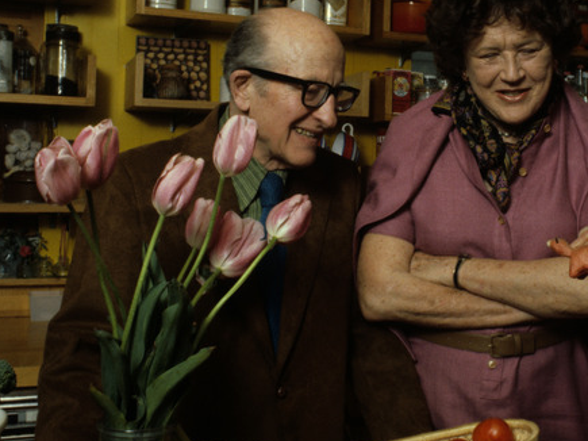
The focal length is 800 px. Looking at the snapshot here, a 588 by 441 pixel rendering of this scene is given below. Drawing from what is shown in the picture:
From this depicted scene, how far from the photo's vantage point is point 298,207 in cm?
91

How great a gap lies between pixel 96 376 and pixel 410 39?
2.55 metres

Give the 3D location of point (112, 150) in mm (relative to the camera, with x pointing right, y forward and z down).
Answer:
(-183, 840, -71)

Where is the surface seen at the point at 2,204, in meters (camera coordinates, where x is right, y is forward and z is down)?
(-1.04, 3.00, -0.06)

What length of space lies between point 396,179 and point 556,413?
0.58 m

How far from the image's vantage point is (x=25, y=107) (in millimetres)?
3242

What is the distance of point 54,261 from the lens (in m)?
3.29

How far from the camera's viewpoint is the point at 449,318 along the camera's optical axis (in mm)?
1605

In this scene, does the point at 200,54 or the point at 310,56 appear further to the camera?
the point at 200,54

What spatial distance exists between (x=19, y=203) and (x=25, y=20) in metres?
0.74

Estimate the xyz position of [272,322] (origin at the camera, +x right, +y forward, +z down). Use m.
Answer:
(-0.04, 1.63, 0.20)

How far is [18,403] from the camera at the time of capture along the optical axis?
8.55 ft

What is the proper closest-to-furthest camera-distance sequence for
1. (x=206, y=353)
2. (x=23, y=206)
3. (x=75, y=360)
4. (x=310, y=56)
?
(x=206, y=353) < (x=75, y=360) < (x=310, y=56) < (x=23, y=206)

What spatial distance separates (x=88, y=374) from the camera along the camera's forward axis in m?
1.20

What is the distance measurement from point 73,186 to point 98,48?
8.84 feet

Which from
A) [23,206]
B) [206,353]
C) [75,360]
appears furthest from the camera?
[23,206]

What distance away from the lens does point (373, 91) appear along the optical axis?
11.4 feet

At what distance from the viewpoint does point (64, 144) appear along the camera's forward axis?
0.79m

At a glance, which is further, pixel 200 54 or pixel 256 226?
pixel 200 54

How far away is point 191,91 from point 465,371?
197 centimetres

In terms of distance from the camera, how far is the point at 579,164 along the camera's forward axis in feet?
5.41

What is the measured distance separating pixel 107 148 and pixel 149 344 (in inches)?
8.4

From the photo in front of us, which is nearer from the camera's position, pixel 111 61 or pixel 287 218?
pixel 287 218
